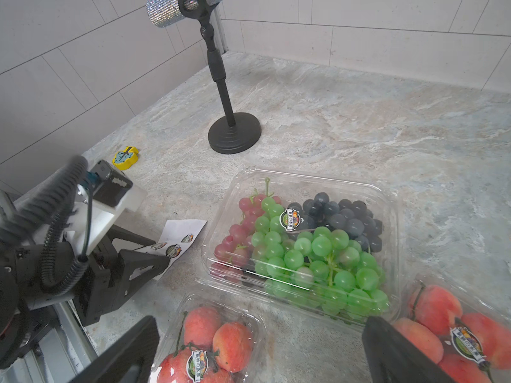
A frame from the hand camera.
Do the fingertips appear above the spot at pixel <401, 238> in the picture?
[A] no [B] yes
A

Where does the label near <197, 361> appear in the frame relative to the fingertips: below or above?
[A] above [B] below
B

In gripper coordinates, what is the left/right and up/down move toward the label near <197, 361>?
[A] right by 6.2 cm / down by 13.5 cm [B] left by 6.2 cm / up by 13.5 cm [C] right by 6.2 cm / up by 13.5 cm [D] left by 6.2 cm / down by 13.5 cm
D

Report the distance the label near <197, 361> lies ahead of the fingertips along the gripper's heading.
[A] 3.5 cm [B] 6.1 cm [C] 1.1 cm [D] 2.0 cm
B

